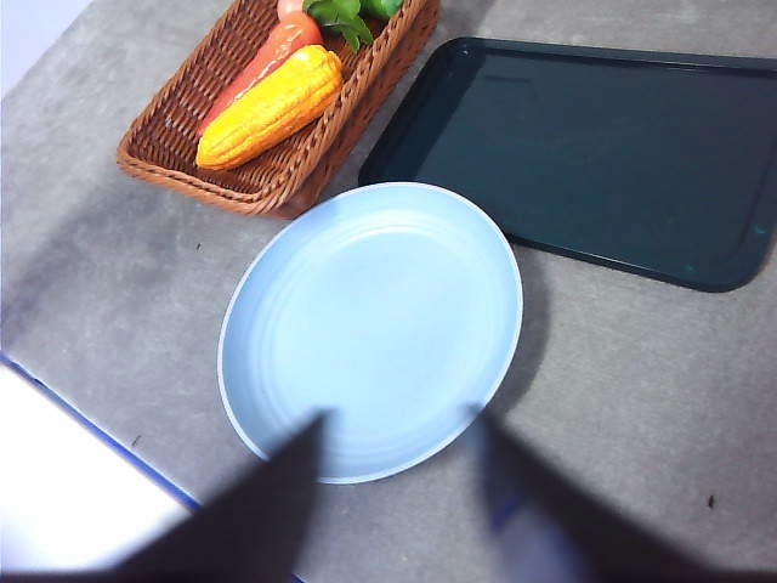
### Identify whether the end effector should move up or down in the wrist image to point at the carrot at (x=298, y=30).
up

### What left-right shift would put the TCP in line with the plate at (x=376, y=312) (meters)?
left 0.014 metres

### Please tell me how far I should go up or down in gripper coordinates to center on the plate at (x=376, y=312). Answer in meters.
down 0.071 metres

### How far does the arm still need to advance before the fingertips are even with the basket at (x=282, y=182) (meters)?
roughly 0.259 metres

